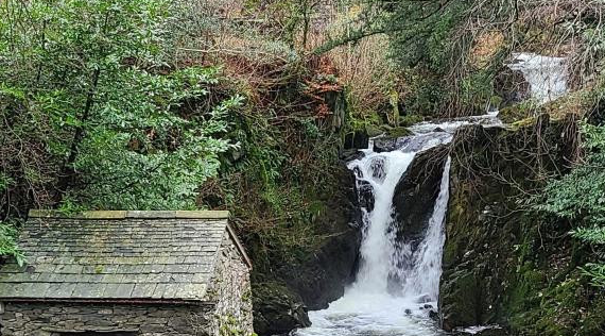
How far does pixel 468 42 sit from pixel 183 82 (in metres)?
4.40

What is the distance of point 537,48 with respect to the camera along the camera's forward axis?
12657 mm

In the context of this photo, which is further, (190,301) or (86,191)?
(86,191)

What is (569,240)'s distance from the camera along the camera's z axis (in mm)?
13356

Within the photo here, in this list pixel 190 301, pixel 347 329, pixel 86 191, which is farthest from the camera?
pixel 347 329

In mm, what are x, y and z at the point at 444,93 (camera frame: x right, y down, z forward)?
(2591, -1374, 13574)

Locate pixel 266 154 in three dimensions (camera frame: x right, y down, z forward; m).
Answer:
(-0.71, -0.27, 14.75)

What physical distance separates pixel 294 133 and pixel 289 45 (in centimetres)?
190

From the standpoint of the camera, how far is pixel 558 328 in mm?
12654

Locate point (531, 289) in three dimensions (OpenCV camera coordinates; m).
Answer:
(4.09, 2.17, 13.50)

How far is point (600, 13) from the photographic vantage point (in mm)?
9915

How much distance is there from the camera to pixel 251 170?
14.3 metres

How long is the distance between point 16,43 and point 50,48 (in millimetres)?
393

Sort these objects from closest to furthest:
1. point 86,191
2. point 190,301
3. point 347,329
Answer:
point 190,301 < point 86,191 < point 347,329

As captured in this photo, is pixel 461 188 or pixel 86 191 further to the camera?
pixel 461 188

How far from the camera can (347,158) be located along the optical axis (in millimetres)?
17206

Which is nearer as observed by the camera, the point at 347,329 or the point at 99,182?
the point at 99,182

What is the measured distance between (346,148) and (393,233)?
2.52m

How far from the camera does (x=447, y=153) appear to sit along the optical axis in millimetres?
15840

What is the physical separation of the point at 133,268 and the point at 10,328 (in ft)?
4.79

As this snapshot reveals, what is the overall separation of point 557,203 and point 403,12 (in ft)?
12.9

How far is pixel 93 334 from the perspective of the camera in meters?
7.78

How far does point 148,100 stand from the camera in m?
9.26
